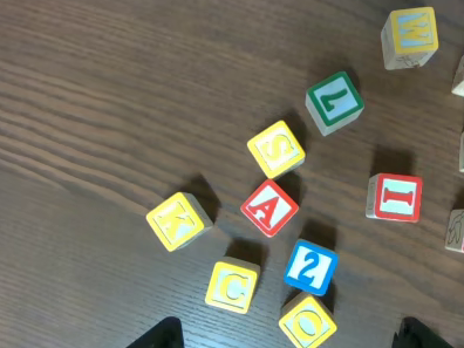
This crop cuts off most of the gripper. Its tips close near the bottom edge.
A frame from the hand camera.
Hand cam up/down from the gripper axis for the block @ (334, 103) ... Up
